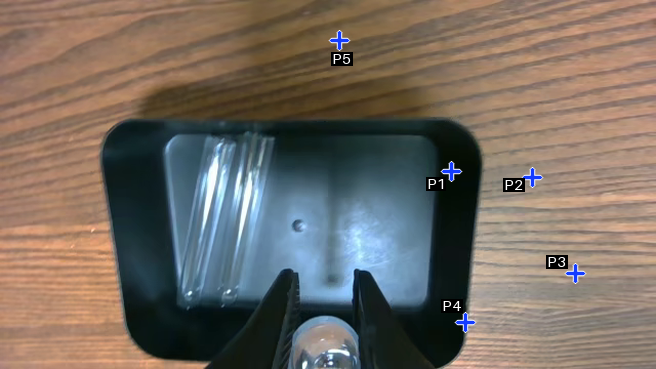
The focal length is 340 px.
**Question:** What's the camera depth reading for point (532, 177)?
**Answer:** 19.4 centimetres

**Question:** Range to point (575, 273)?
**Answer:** 20.3 centimetres

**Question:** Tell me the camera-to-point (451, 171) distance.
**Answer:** 18.6 centimetres

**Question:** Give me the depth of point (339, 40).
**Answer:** 18.6 centimetres

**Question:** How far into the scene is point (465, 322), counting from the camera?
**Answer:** 16.6 centimetres

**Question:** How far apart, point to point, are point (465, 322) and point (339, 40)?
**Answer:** 16.3 centimetres

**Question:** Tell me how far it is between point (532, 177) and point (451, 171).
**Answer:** 5.1 centimetres

